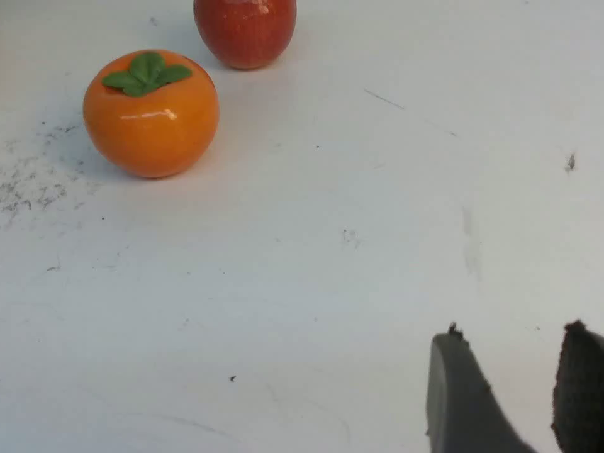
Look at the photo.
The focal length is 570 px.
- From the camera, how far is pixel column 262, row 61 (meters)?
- Roughly 0.457 meters.
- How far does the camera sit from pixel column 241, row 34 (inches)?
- Roughly 16.9 inches.
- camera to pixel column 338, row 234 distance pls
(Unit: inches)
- Roughly 12.8 inches.
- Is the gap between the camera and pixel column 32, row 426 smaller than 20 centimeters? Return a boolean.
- False
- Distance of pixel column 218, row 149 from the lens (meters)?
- Roughly 0.393 meters.
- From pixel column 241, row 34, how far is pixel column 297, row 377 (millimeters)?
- Roughly 277 millimeters.
